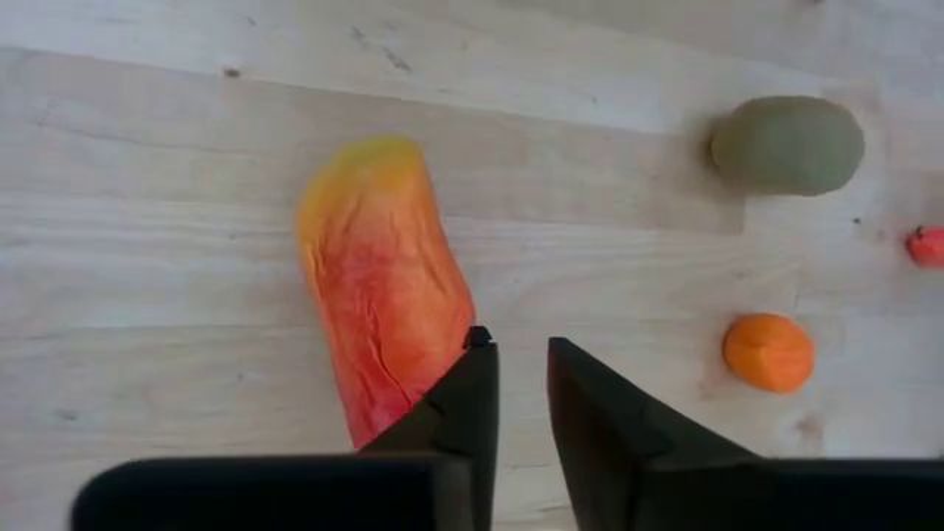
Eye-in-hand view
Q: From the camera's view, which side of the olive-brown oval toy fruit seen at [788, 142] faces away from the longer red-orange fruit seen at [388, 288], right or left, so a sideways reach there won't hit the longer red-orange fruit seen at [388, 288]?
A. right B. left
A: A. right
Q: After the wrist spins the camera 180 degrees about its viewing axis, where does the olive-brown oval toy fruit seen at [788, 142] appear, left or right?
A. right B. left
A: B. left
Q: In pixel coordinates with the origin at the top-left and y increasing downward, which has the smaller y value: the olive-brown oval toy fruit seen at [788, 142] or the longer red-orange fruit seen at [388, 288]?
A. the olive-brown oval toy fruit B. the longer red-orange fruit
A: A. the olive-brown oval toy fruit
